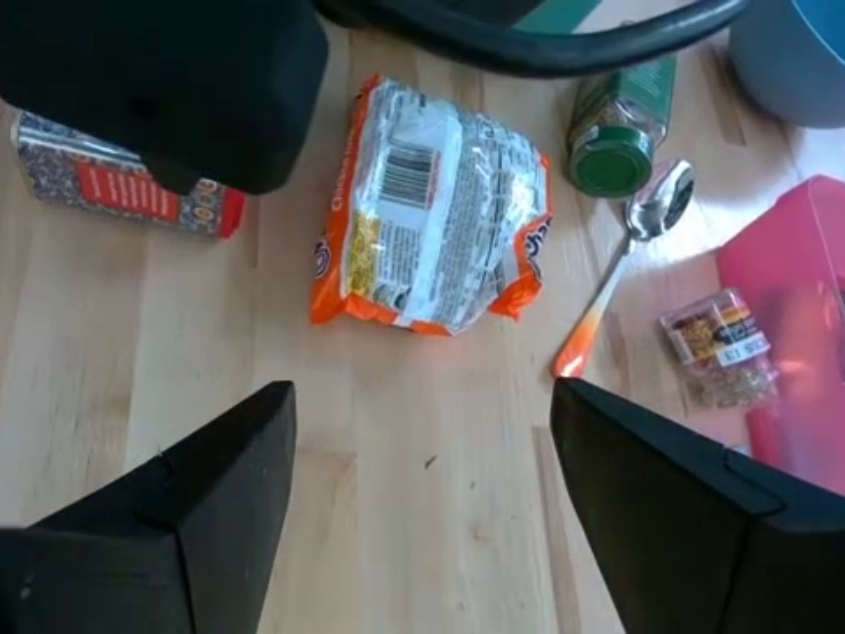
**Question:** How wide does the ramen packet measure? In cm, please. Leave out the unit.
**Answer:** 10.4

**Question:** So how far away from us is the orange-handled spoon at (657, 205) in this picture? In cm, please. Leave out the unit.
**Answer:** 33.2

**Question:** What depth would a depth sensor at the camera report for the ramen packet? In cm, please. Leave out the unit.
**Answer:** 25.5

